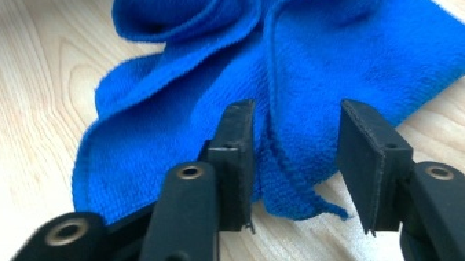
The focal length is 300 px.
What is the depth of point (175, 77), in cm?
14.2
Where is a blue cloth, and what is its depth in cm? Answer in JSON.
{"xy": [322, 41], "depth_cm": 14.6}
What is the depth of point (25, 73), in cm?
18.3
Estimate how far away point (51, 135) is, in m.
0.157
